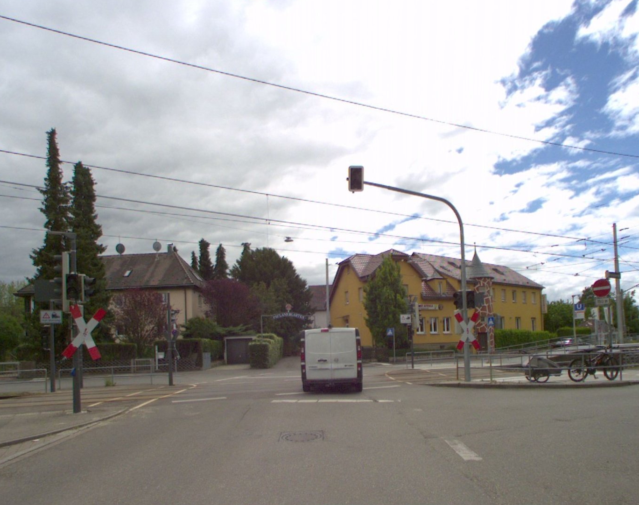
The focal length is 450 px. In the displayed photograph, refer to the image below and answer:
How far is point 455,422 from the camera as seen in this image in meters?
7.91

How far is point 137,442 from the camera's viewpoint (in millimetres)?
6805

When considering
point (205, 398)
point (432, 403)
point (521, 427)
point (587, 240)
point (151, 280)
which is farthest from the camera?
point (151, 280)

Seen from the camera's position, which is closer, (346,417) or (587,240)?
(346,417)

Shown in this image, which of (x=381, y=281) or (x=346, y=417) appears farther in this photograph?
(x=381, y=281)

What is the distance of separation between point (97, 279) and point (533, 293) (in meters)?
51.0

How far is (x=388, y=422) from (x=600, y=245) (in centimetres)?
2067

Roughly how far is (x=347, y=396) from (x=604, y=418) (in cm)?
609

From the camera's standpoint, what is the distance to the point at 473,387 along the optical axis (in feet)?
45.6

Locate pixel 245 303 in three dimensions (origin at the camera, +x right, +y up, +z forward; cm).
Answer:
(-722, -490, 4383)

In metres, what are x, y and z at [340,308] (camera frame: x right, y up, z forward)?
(2.19, -5.95, 47.91)

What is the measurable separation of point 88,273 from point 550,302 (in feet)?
202

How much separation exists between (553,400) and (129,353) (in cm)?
2735

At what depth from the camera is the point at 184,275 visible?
44820 mm

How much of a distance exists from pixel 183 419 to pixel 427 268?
140 ft

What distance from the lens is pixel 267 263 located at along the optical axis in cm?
5399

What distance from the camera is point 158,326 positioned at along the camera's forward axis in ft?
119

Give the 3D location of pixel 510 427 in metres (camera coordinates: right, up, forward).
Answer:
(3.26, -2.93, 7.41)

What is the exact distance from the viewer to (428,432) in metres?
7.11

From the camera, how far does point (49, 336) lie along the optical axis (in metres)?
27.4

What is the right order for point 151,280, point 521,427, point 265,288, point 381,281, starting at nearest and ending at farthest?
point 521,427 → point 381,281 → point 151,280 → point 265,288

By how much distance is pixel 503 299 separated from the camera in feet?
177

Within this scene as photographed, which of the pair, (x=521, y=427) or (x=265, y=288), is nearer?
(x=521, y=427)
